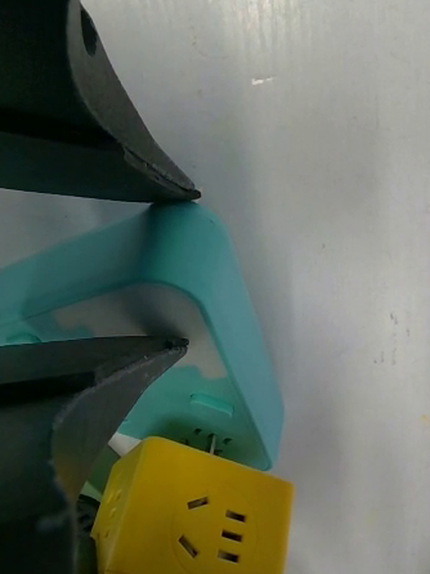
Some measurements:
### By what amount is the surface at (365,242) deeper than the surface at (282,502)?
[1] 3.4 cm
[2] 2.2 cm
1

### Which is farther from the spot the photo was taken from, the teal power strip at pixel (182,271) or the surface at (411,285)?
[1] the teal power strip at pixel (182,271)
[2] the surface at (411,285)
2

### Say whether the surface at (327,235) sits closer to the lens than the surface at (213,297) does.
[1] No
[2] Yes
1

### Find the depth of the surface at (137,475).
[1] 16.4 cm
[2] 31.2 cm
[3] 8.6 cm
1

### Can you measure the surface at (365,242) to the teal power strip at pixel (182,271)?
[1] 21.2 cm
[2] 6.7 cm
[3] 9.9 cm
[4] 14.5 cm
3

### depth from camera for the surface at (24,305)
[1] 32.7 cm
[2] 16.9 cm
2

